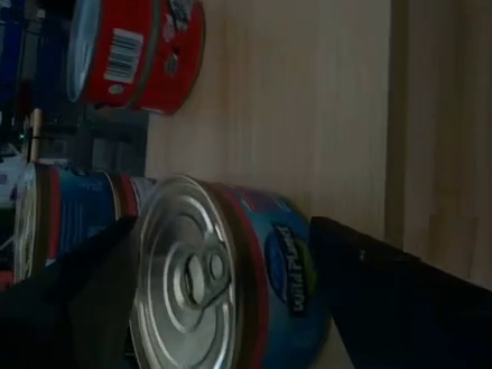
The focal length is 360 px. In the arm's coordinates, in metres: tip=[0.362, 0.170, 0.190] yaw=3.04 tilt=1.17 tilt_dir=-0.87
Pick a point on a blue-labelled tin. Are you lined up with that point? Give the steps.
Blue-labelled tin: at (230, 286)
Spot straight below the gripper: (242, 234)
Error right in the image ≈ -0.002 m
Error up in the image ≈ -0.015 m
Image right, in the arm's axes = (cos(yaw), sin(yaw)) = (cos(3.04), sin(3.04)) = (-0.995, 0.101)
Image up, in the arm's axes = (-sin(yaw), cos(yaw)) = (-0.101, -0.995)
Move = error right × image right + error up × image up = -0.002 × (-0.995, 0.101) + (-0.015) × (-0.101, -0.995) = (0.004, 0.015) m
Goal = tip + move = (0.362, 0.170) + (0.004, 0.015) = (0.366, 0.185) m
Distance to move = √(0.004² + 0.015²) = 0.016 m
Lined up (within 0.02 m)? 0.016 < 0.02, so yes
